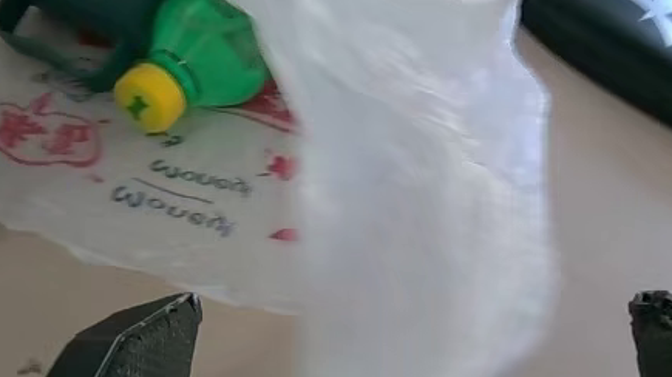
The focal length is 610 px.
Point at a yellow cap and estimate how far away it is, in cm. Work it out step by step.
Position in the image: (150, 98)
Edges: (131, 114), (172, 78)
Span in pixels = √((172 - 131)² + (114 - 78)²) = 55 px
True span ≈ 2.4 cm
Distance = focal length · true span / span in pixels = 610 · 2.4 / 55 = 26.6 cm
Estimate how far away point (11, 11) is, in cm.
30.2
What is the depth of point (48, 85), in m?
0.31
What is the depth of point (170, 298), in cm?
9.6
